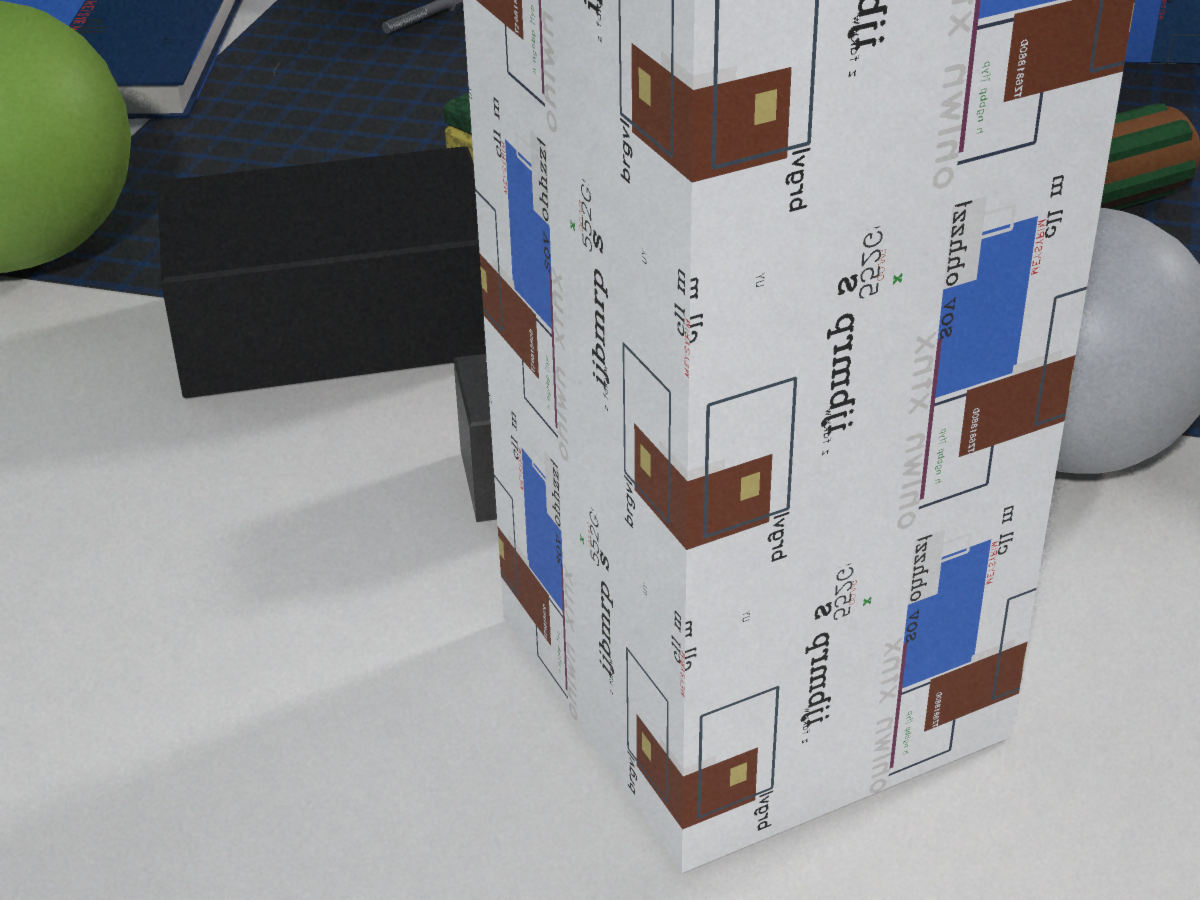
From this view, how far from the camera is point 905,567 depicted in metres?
0.286

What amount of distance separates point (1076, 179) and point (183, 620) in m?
0.197

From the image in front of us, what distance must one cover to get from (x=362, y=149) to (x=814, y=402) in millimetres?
297

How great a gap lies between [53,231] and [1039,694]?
26.5cm

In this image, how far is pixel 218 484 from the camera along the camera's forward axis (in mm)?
394

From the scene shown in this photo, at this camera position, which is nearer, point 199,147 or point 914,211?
point 914,211

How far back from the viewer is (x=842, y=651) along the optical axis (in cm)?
29.0

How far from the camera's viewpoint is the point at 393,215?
16.63 inches

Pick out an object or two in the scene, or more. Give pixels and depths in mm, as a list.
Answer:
- bolt [420, 14]: 595 mm

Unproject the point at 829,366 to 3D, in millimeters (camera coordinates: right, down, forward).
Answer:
(33, -12, 253)

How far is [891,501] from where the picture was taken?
0.904ft

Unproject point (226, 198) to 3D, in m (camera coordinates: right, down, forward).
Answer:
(-0.090, -0.061, 0.431)

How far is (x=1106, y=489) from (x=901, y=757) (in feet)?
0.338

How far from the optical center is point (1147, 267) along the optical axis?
1.172 ft

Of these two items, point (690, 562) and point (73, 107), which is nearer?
point (690, 562)

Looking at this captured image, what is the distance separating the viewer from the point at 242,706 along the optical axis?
337 mm

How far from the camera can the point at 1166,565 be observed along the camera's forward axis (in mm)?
366

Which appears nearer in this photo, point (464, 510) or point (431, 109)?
point (464, 510)
